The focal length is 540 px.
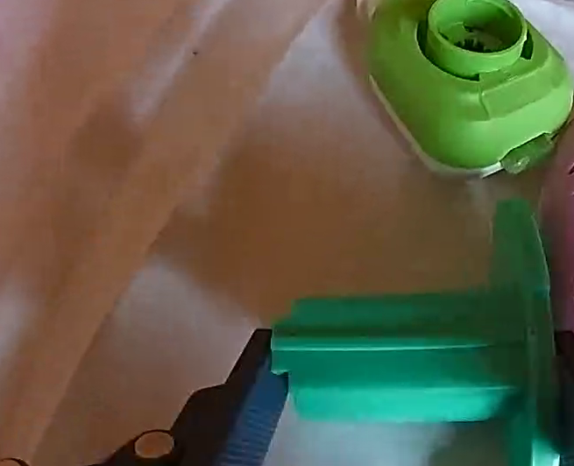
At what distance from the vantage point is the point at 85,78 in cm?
19.0

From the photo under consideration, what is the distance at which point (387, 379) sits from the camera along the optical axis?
0.10 metres

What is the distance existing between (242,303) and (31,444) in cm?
7.8

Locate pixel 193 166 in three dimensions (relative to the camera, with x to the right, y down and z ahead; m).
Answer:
(-0.030, -0.020, 0.166)

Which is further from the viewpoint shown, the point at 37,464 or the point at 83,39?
the point at 83,39

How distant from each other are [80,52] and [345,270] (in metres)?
0.14

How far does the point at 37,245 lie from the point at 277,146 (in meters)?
0.09

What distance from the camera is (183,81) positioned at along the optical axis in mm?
182

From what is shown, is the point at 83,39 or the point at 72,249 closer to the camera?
the point at 72,249

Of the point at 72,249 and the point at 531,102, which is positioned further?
the point at 72,249

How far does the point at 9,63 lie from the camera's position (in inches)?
7.96

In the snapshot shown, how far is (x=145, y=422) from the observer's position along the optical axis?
13.7 centimetres

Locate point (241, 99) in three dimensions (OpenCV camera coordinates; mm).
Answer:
(-16, -43, 174)

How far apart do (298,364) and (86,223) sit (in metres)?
0.09

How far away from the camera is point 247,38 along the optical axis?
18.5cm

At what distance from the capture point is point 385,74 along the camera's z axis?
14.5cm

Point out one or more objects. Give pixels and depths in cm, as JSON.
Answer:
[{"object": "teal spool", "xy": [424, 364], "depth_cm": 10.3}]

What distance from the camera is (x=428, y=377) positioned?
0.336ft
